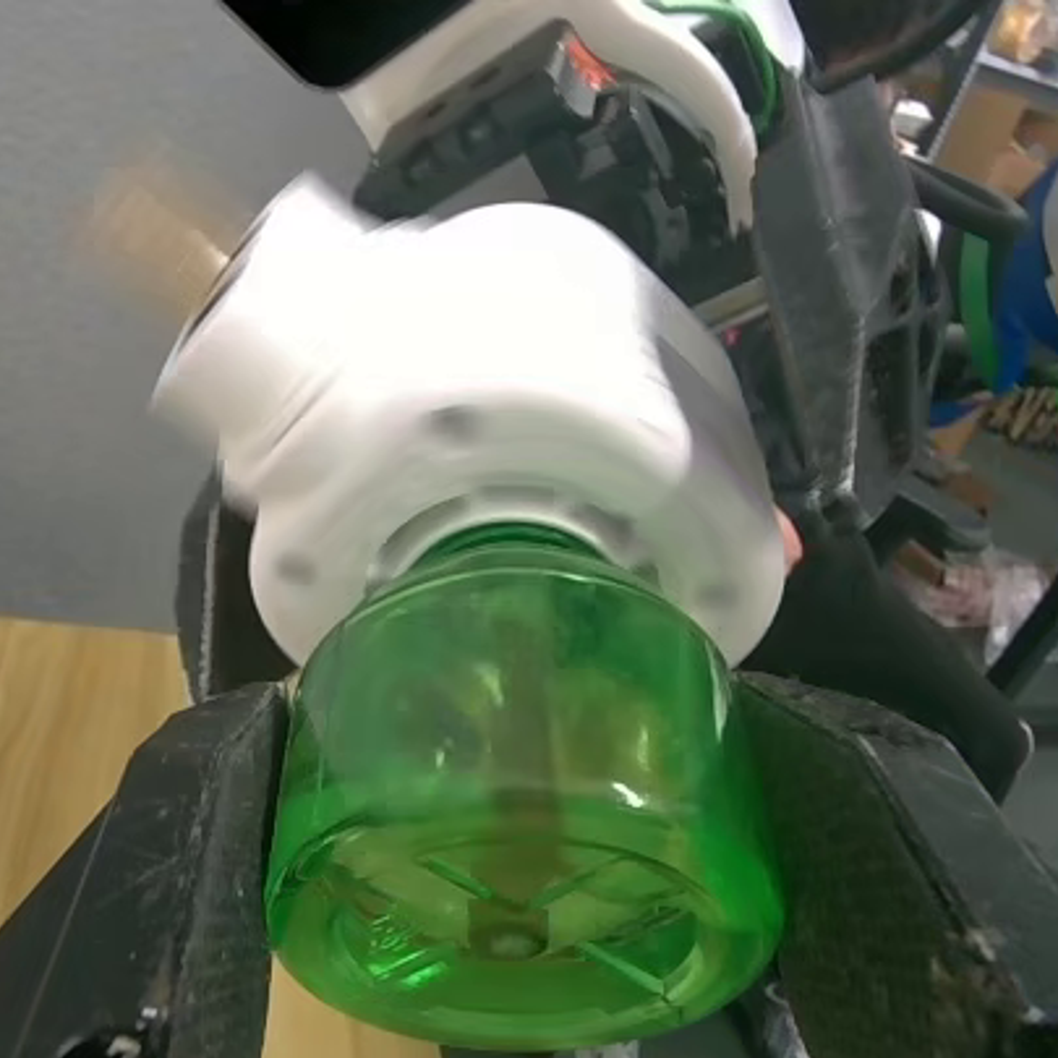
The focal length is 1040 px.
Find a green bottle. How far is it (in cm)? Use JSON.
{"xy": [508, 826], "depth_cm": 7.8}
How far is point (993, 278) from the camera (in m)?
0.288
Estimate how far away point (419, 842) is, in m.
0.080
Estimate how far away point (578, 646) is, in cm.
8.7
